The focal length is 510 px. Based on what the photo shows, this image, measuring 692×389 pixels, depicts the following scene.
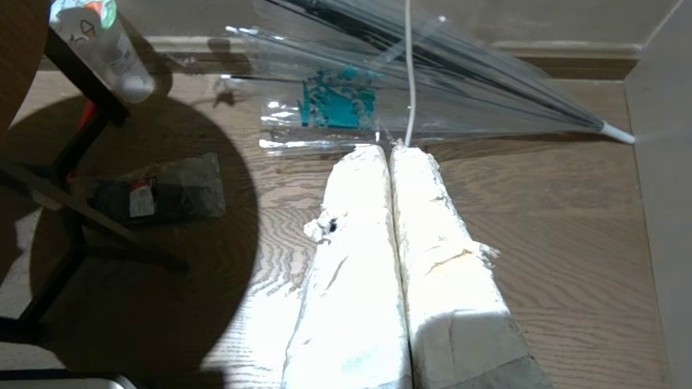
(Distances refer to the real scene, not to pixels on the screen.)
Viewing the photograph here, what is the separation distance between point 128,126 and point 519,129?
61.6cm

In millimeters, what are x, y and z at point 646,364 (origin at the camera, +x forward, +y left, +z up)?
(692, -410, -232)

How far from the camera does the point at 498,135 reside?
761 millimetres

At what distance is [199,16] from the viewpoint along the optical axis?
74.4 cm

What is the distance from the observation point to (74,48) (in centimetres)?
69.9

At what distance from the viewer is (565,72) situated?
0.819 m

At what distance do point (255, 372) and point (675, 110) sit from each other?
67.6 cm

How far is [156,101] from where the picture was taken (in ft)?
2.762

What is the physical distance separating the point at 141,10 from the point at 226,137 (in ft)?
0.729

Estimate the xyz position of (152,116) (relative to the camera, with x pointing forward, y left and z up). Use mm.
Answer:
(833, 320, 128)

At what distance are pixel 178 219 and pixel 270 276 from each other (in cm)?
16.8

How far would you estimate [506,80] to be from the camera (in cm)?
69.2

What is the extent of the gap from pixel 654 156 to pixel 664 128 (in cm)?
4.5

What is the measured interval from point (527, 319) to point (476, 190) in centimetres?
20.1

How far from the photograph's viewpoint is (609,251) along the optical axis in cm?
74.1

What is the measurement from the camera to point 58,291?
2.344 feet

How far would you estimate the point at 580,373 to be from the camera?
69.1 centimetres

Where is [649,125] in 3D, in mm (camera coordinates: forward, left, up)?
(746, -447, 102)
